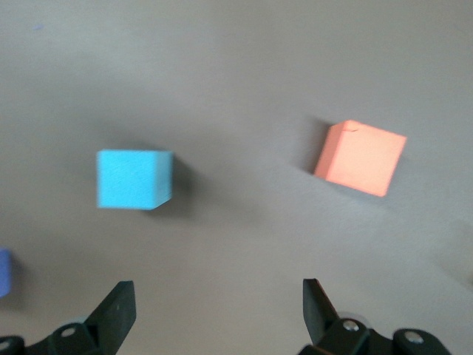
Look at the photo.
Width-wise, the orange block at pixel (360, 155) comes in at 7.5 centimeters.
